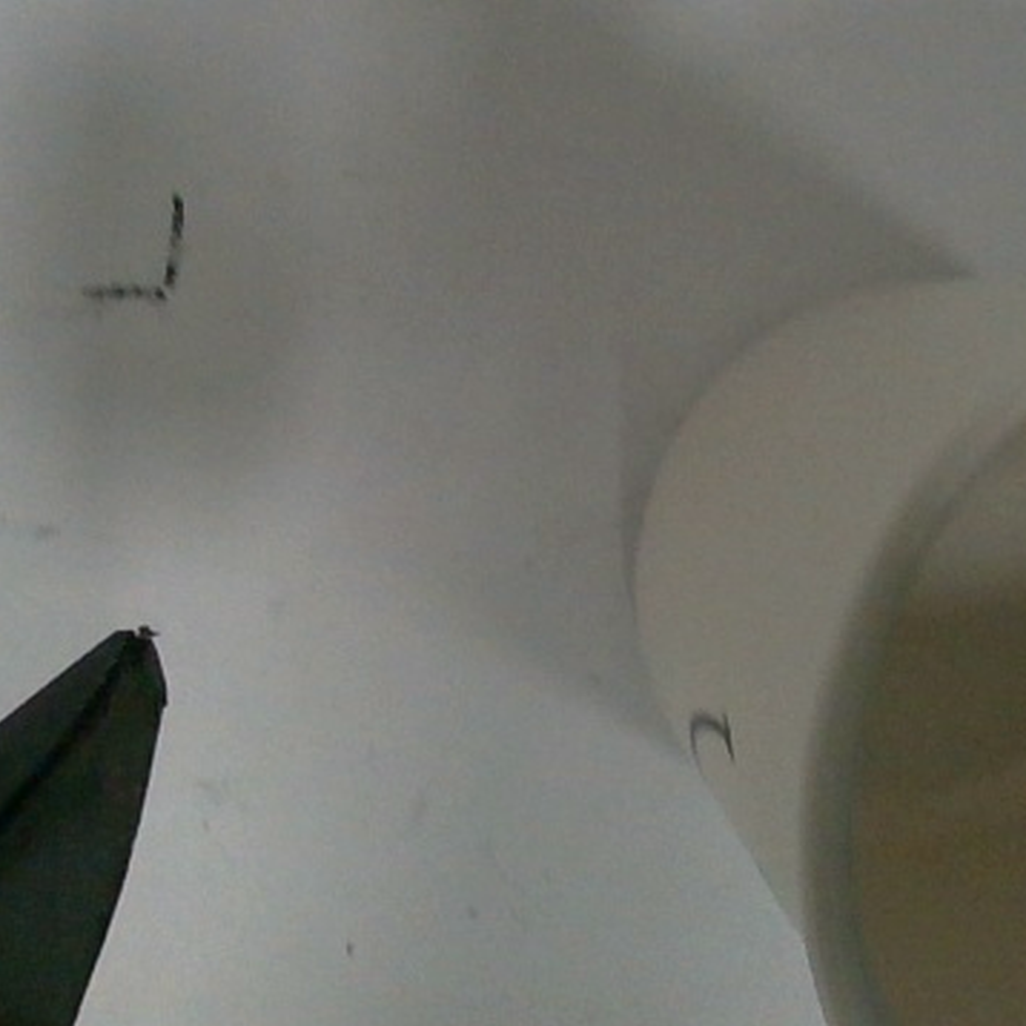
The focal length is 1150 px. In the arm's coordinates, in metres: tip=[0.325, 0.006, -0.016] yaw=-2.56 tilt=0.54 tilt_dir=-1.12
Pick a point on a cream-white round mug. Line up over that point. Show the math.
Cream-white round mug: pixel (950, 480)
Where the gripper would land: (511, 529)
Offset right in the picture ≈ 0.027 m
Offset up in the picture ≈ 0.014 m
Picture right, in the arm's axes = (cos(yaw), sin(yaw)) = (cos(-2.56), sin(-2.56)) = (-0.836, -0.549)
Picture up, in the arm's axes = (-sin(yaw), cos(yaw)) = (0.549, -0.836)
Move = offset right × picture right + offset up × picture up = 0.027 × (-0.836, -0.549) + 0.014 × (0.549, -0.836) = (-0.015, -0.027) m
Goal = tip + move = (0.325, 0.006) + (-0.015, -0.027) = (0.310, -0.021) m
Distance to move = √((-0.015)² + (-0.027)²) = 0.031 m
Lined up before the move (within 0.02 m)? 0.031 ≥ 0.02, so no
